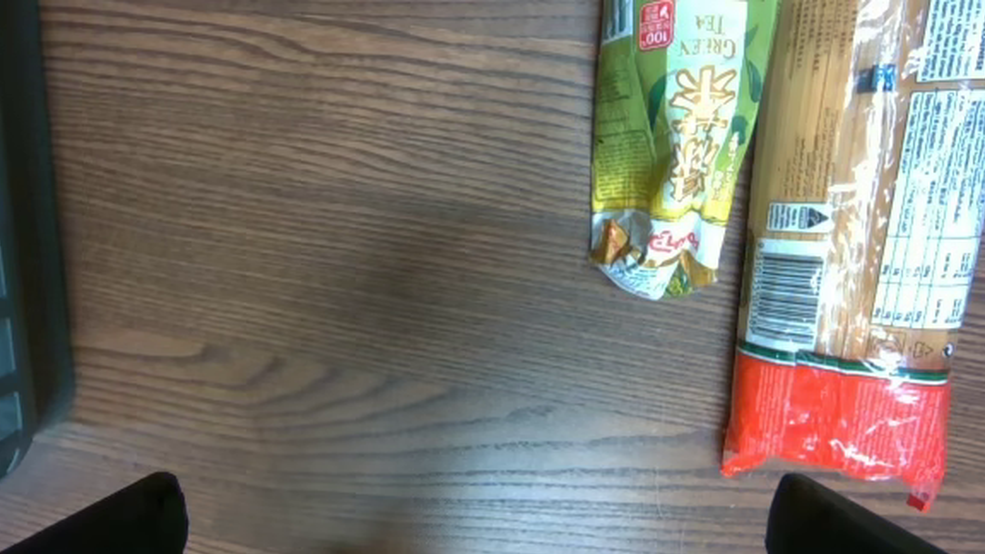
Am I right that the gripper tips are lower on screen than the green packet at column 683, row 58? yes
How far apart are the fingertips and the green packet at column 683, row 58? roughly 6.6 inches
